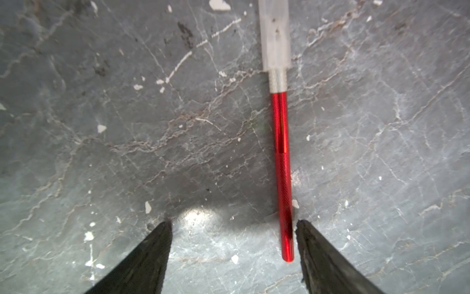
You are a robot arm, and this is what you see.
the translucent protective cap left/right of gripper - Right
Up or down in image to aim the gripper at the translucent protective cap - Up
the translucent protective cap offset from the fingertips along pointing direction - 1 inch
